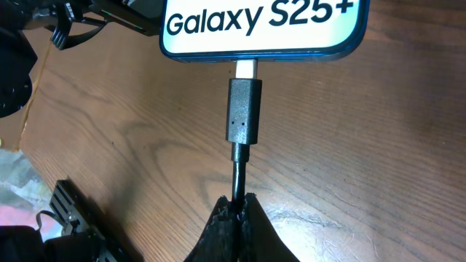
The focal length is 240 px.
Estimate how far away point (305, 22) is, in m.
0.071
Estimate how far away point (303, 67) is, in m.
0.268
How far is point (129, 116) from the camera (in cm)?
43.1
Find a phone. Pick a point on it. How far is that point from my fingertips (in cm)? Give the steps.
Where the fingertips would meet: pixel (230, 216), depth ≈ 9.5 cm
Phone: pixel (215, 30), depth ≈ 8.3 cm
Forward = object depth - fingertip depth = 8.3 - 9.5 = -1.2 cm
Right of the fingertips ≈ -0.5 cm
Down from the fingertips ≈ -7.0 cm
Straight-line distance = √(forward² + right² + down²) = √((-1.2)² + (-0.5)² + (-7.0)²) = 7.1 cm
